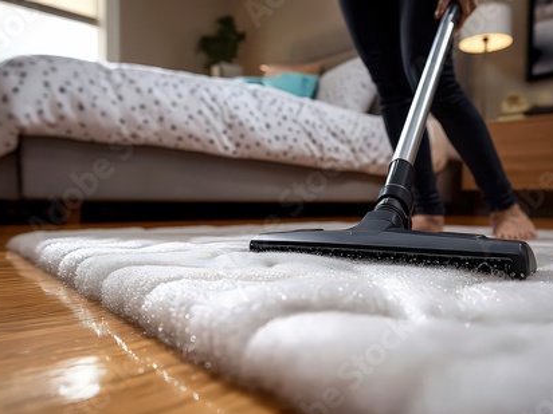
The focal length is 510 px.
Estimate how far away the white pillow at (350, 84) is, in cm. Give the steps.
Endpoints: (316, 93), (377, 93)
Real size ≈ 32.3 cm
Size in pixels = 377 - 316 = 61 px
Depth = focal length × real size / size in pixels = 510 × 32.3 / 61 = 270.0 cm
